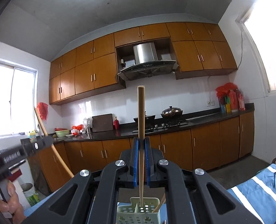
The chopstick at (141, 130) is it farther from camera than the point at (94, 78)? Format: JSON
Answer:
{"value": false}
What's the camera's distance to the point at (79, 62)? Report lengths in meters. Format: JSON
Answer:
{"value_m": 1.74}
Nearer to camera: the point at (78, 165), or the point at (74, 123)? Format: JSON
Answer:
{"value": "point at (78, 165)"}
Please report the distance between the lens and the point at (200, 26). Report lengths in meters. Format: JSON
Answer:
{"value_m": 1.38}
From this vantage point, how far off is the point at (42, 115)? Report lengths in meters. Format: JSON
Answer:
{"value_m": 1.59}
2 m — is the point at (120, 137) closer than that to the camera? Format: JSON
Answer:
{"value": true}
